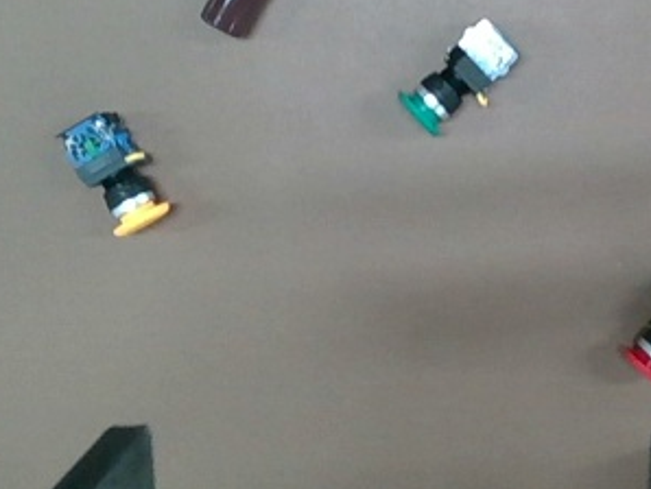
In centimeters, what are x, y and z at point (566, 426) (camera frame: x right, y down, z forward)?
(16.9, 12.7, 58.9)

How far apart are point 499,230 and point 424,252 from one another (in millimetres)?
53

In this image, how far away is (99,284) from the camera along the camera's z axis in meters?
0.625

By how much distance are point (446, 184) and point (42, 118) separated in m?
0.278

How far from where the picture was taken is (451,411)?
60.1 centimetres

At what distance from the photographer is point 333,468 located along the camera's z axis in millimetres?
626

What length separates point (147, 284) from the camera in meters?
0.619

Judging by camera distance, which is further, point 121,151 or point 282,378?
point 282,378

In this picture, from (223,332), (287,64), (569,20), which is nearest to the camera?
(569,20)

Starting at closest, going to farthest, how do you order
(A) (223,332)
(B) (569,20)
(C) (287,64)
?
(B) (569,20) → (C) (287,64) → (A) (223,332)

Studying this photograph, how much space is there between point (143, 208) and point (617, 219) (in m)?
0.313

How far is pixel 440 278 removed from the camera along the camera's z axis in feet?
1.904

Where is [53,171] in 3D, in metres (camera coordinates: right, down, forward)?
(-0.183, -0.052, 0.612)

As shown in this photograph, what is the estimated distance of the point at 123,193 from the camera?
1.890ft

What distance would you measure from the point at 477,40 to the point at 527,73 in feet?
0.155

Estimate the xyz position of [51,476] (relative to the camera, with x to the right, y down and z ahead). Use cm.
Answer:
(-19.1, 16.3, 66.5)

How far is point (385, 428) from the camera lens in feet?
2.008

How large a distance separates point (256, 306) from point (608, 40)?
0.300m

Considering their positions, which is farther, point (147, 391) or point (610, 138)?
point (147, 391)

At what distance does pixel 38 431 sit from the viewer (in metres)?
0.658

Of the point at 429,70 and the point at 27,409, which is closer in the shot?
the point at 429,70

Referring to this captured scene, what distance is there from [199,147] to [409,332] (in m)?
0.191

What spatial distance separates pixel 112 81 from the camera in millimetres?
590
